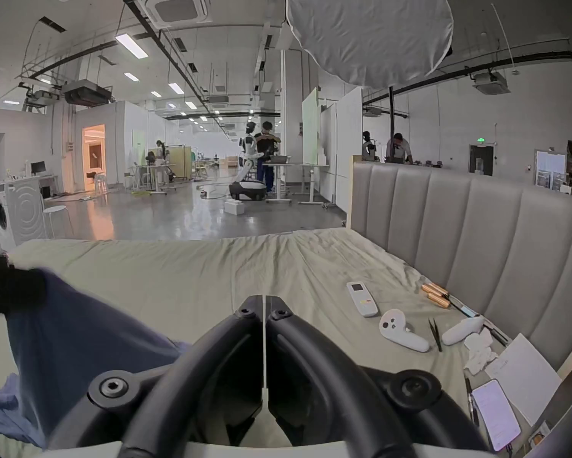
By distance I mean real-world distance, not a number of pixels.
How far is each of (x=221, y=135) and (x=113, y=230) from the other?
201.34 inches

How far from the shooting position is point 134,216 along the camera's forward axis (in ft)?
10.042

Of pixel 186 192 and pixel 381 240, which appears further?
pixel 186 192

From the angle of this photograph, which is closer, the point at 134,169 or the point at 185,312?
the point at 185,312

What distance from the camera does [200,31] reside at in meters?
4.154

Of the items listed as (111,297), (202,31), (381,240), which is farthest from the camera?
(202,31)

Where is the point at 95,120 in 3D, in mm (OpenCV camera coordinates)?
(-6165, -3384, 4538)

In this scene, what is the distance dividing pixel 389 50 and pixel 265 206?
10.275 feet

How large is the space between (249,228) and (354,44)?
2230 millimetres

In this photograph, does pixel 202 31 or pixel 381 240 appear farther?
pixel 202 31

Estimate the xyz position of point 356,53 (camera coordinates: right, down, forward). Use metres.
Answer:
(0.389, -0.874, 0.827)

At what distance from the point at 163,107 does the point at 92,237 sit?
616.4cm

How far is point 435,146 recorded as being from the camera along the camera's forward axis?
661.4 cm

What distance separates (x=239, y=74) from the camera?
604.0 cm

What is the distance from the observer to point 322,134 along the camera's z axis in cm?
391.1

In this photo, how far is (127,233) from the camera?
7.712ft

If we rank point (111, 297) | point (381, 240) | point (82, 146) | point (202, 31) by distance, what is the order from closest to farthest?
1. point (111, 297)
2. point (381, 240)
3. point (202, 31)
4. point (82, 146)

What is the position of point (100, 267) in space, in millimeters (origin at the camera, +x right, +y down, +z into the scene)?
(-688, 167, 609)

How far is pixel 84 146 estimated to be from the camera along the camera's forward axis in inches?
184.06

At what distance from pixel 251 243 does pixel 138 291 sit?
50.8 cm

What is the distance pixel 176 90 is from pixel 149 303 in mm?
7804

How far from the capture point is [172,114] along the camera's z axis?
243.34 inches

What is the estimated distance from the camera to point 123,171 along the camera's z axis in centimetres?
533.4
